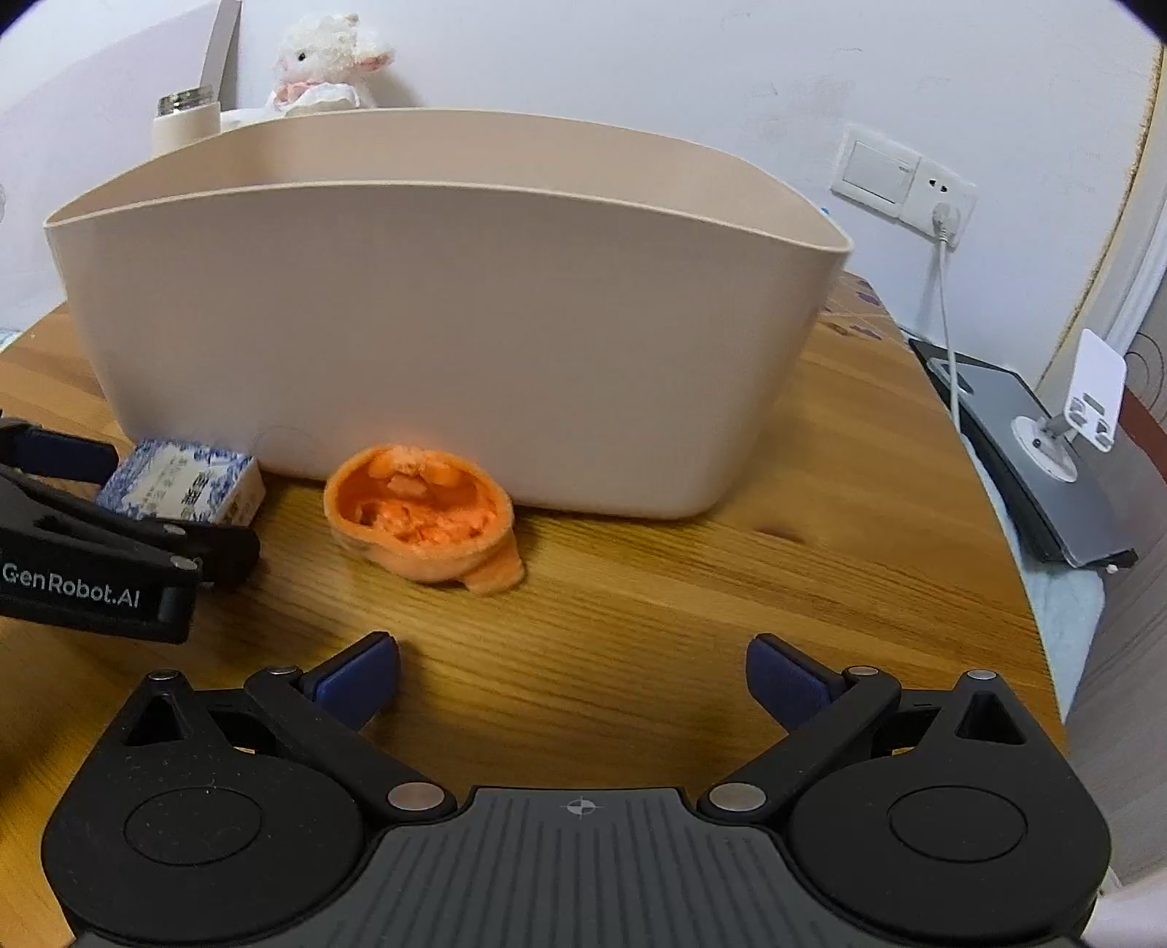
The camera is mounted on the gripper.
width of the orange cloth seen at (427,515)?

41 millimeters

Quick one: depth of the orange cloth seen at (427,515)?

173 millimeters

